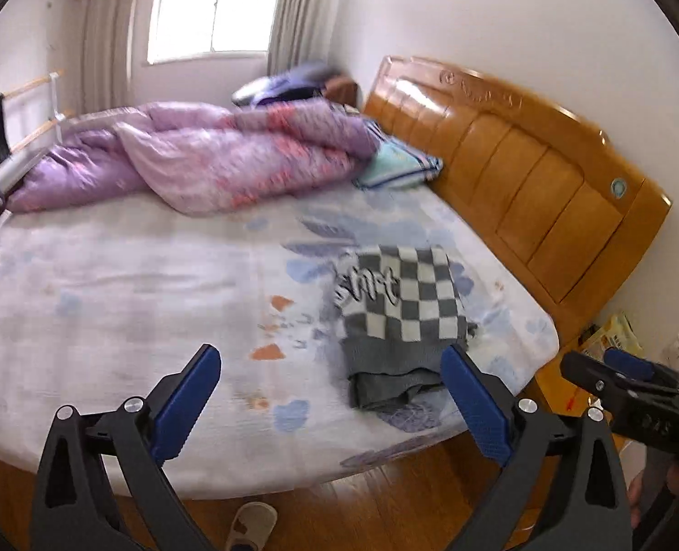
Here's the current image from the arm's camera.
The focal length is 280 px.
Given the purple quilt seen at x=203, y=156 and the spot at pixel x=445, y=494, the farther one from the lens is the spot at pixel x=445, y=494.
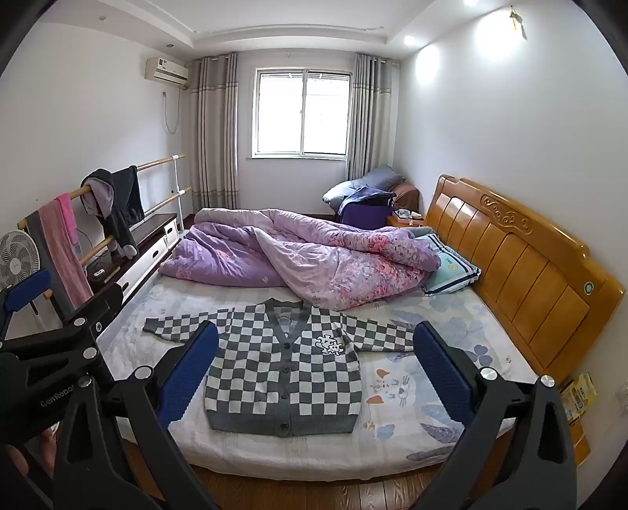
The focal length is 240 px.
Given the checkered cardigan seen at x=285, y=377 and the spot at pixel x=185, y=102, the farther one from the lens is the spot at pixel x=185, y=102.
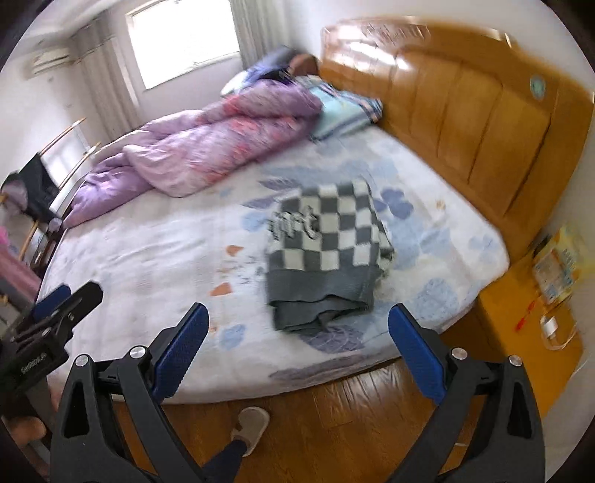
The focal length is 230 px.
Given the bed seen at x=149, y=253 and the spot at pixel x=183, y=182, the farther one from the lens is the spot at pixel x=183, y=182.
